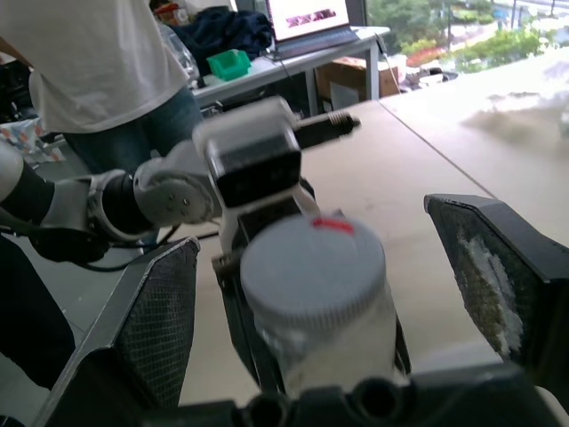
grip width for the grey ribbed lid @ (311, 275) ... 0.043 m
